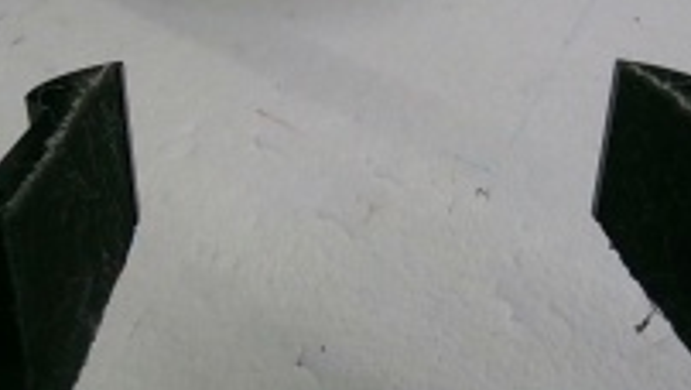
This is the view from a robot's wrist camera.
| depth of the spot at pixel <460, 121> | 20.4 cm. |
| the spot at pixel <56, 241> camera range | 8.1 cm. |
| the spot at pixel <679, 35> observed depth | 22.7 cm. |
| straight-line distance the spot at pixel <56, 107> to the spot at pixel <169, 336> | 8.4 cm. |
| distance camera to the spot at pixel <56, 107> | 9.1 cm. |
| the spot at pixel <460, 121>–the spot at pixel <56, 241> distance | 14.0 cm. |
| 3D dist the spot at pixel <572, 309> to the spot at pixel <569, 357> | 1.2 cm. |
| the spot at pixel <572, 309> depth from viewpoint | 16.9 cm. |
